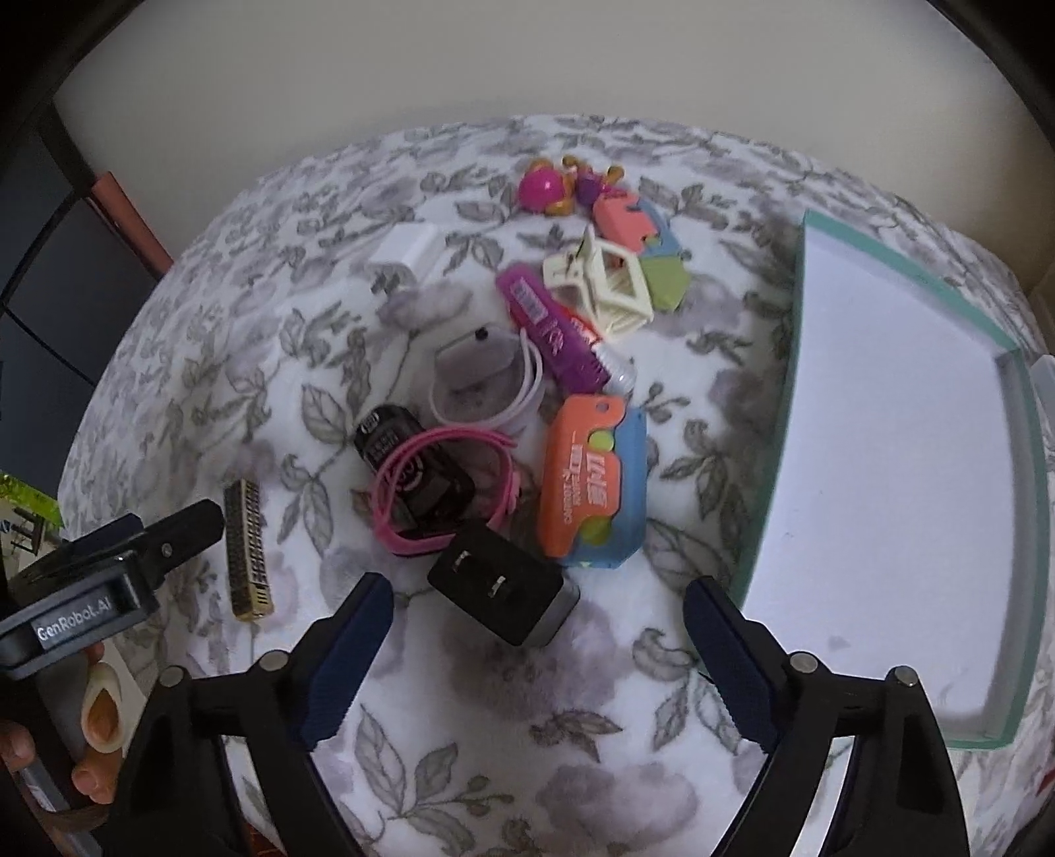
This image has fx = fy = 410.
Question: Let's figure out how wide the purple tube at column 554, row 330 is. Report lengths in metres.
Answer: 0.019 m

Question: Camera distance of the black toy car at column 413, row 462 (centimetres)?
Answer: 16.5 cm

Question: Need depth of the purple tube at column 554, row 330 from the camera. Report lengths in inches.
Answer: 7.0 in

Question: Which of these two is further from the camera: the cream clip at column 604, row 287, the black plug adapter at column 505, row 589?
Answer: the cream clip

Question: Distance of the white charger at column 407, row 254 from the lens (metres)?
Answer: 0.229 m

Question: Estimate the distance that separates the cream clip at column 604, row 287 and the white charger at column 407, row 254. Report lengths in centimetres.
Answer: 13.6 cm

